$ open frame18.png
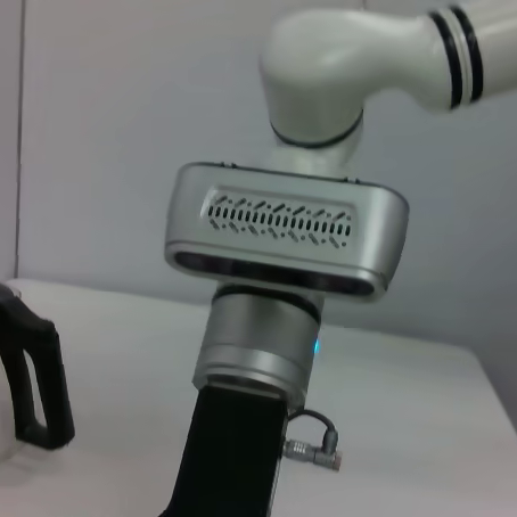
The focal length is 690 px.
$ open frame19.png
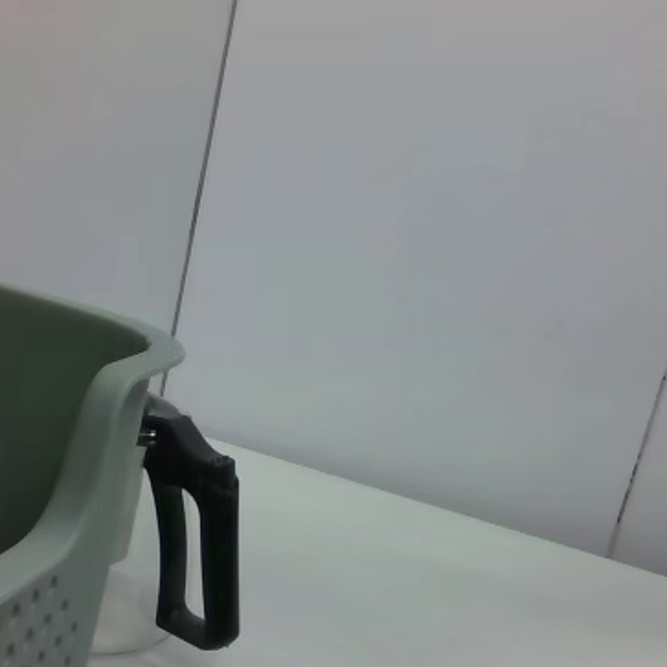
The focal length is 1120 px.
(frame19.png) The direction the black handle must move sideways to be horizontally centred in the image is right.
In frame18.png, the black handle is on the left.
